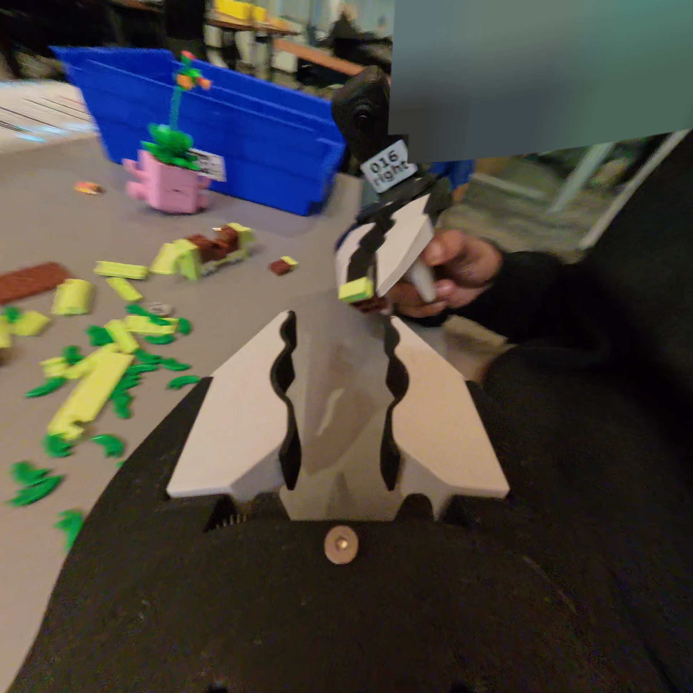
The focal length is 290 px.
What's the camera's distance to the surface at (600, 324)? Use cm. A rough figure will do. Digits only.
21
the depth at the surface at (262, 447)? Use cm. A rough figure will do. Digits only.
7
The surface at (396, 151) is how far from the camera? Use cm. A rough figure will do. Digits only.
24
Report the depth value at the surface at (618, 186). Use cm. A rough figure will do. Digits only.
403
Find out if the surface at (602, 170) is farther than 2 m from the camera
yes
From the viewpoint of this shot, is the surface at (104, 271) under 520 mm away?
yes
